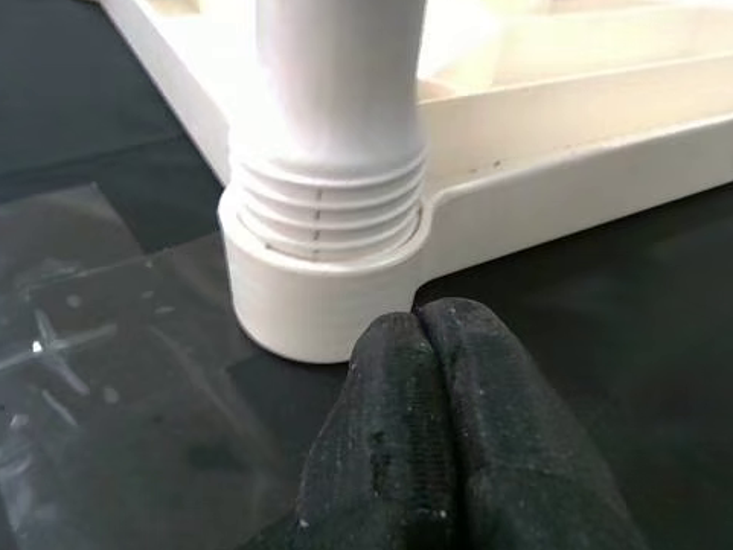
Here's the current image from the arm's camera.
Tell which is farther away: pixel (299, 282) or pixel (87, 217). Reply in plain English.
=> Comparing pixel (299, 282) with pixel (87, 217), the object at greater depth is pixel (87, 217).
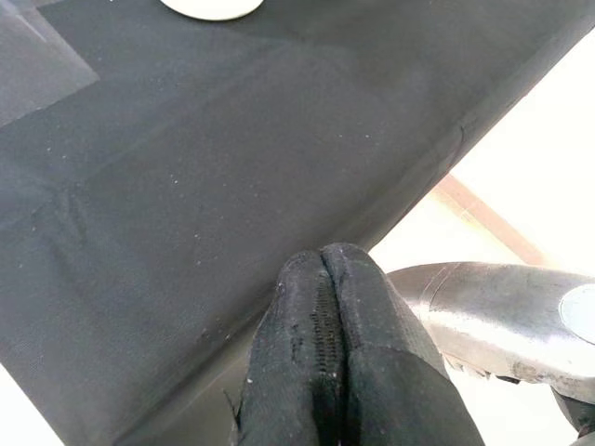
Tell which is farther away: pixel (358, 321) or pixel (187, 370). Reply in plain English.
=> Comparing pixel (358, 321) with pixel (187, 370), the object at greater depth is pixel (187, 370).
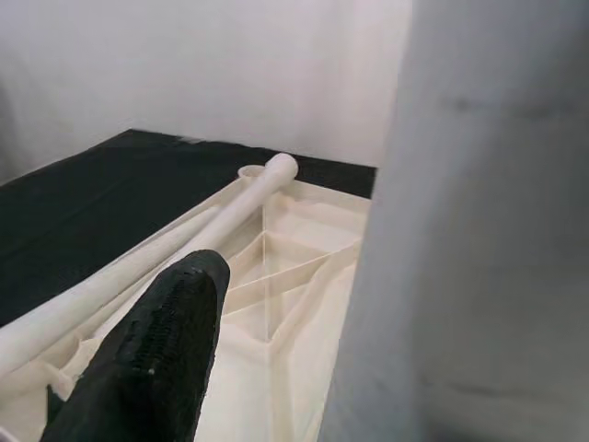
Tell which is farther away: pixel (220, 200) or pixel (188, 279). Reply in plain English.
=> Comparing pixel (220, 200) with pixel (188, 279), the object at greater depth is pixel (220, 200).
